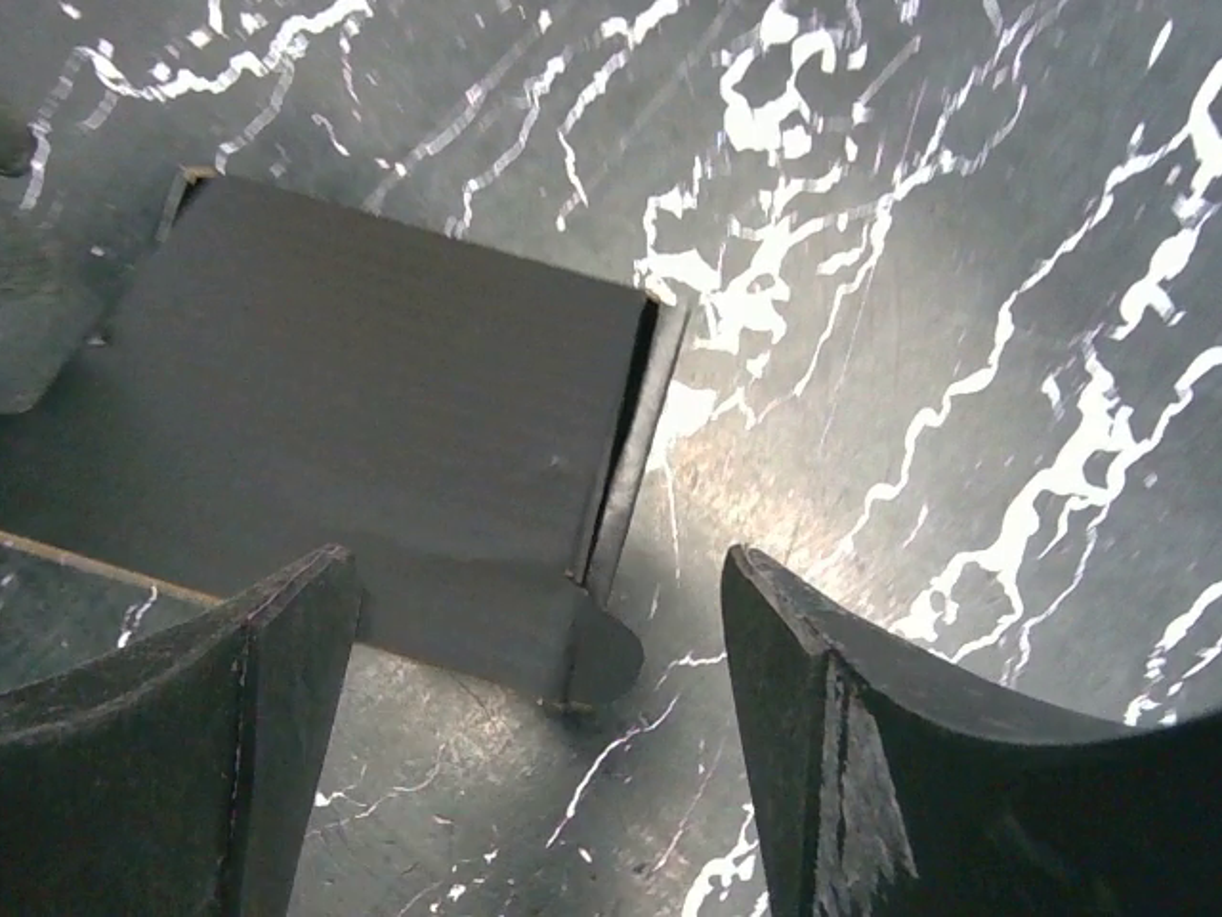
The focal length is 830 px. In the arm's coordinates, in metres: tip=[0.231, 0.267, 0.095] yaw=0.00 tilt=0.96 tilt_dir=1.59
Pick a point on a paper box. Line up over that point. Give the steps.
Paper box: at (321, 402)
Going straight down, the gripper lands at: (553, 557)
Gap right in the picture: about -0.064 m
Gap up in the picture: about 0.042 m
Picture right, in the arm's axes = (cos(yaw), sin(yaw)) = (cos(0.00), sin(0.00)) = (1.000, 0.000)
Picture up, in the arm's axes = (-sin(yaw), cos(yaw)) = (0.000, 1.000)
Move = gap right * picture right + gap up * picture up = -0.064 * (1.000, 0.000) + 0.042 * (0.000, 1.000) = (-0.064, 0.042) m
New position = tip + move = (0.231, 0.267) + (-0.064, 0.042) = (0.167, 0.309) m
Length of the move = sqrt((-0.064)^2 + 0.042^2) = 0.077 m
Lined up already (within 0.02 m)? 0.077 >= 0.02, so no
